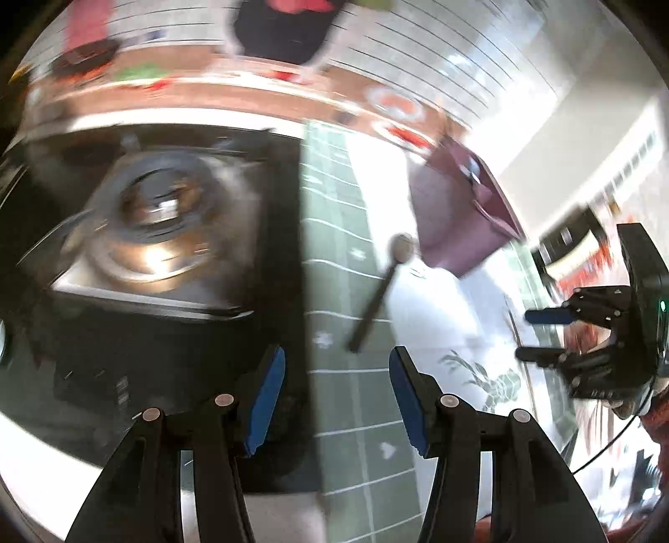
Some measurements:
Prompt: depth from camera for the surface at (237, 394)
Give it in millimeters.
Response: 79

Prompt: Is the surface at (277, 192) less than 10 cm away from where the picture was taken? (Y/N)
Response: N.

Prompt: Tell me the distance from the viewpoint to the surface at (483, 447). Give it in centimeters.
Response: 6.1

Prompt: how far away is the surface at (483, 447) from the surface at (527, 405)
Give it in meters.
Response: 0.315

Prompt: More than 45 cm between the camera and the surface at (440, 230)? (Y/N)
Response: N.

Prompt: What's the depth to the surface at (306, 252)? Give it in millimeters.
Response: 232

